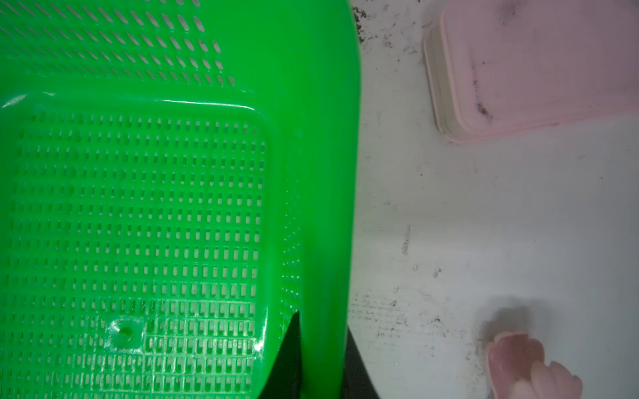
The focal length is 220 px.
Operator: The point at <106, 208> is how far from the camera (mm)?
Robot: Roughly 150 mm.
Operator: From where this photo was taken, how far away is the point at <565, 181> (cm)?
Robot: Roughly 18 cm.
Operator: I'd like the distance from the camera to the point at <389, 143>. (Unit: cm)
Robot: Roughly 17 cm.
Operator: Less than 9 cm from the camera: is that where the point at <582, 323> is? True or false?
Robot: False.
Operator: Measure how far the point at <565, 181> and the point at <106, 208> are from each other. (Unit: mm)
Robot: Roughly 346 mm.
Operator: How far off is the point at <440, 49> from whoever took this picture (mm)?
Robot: Roughly 155 mm.
